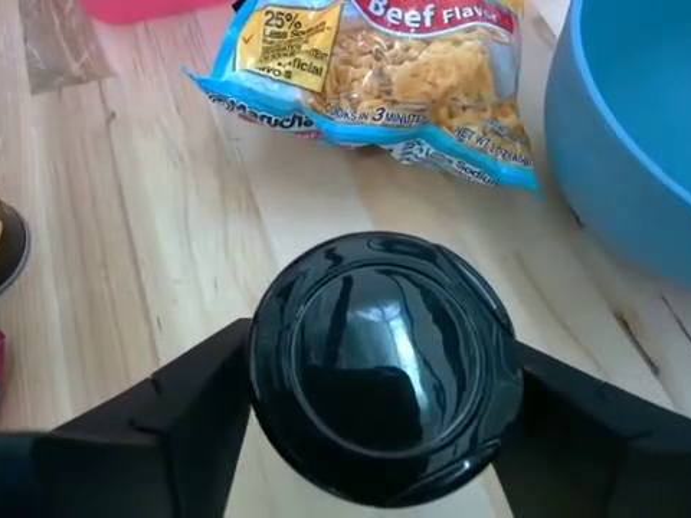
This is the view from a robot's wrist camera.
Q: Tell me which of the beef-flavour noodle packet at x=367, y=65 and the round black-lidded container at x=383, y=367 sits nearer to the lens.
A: The round black-lidded container
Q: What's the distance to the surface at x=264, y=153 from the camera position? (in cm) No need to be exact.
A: 21 centimetres
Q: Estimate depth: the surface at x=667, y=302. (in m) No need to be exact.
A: 0.20 metres
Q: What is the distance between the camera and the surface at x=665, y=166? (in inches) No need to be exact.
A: 8 inches
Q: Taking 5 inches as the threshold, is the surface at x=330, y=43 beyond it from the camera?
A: Yes
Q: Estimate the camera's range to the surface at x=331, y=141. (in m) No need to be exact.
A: 0.18 metres
